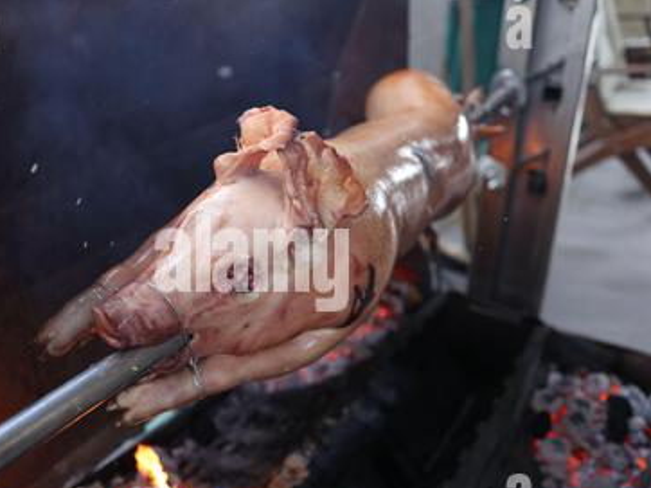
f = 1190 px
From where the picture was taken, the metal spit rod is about four feet away.
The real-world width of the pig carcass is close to one foot.
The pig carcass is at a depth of five feet.
